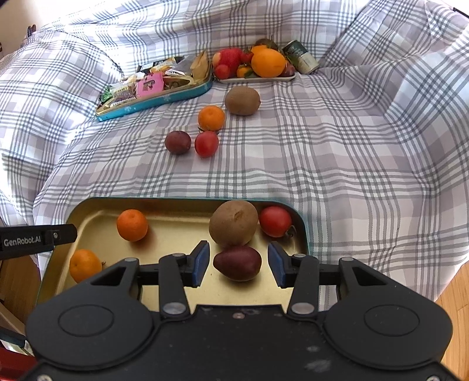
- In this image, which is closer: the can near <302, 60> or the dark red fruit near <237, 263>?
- The dark red fruit is in front.
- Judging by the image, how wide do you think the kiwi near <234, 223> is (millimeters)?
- Something like 53 mm.
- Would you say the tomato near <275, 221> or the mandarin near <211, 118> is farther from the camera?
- The farther one is the mandarin.
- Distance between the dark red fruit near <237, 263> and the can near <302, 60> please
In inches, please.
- It comes to 19.7 in.
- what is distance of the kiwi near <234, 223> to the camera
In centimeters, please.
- I'd estimate 20.7 cm.
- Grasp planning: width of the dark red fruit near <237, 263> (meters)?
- My estimate is 0.040 m.
